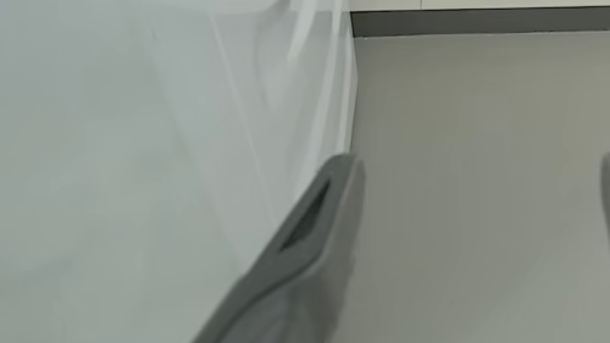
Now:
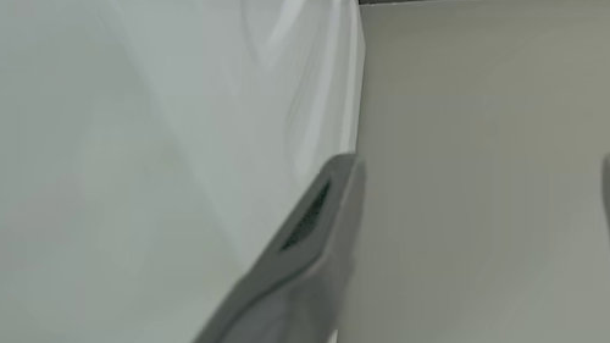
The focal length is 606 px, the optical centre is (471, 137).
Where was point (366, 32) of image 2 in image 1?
[359, 64]
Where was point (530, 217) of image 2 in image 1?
[512, 246]
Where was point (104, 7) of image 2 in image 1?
[150, 54]
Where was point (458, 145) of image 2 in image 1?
[444, 175]
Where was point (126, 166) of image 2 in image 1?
[152, 190]
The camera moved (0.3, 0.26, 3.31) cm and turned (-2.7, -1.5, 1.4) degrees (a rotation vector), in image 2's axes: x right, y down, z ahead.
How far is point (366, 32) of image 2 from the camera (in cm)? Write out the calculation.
Same point in image 1: (359, 64)
Lens distortion: small
Corrected for the turn = (359, 64) rotated by (2.7, 1.5, -1.4) degrees = (373, 38)
Disparity in x = 373 - 366 = 7 px, too small to triangulate
Depth by eye: about 84.6 cm
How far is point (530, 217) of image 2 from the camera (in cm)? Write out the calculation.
Same point in image 1: (512, 246)
Lens distortion: small
Corrected for the turn = (512, 246) rotated by (2.7, 1.5, -1.4) degrees = (530, 216)
Disparity in y = 216 - 217 = -1 px, too small to triangulate
Depth by eye: about 60.6 cm
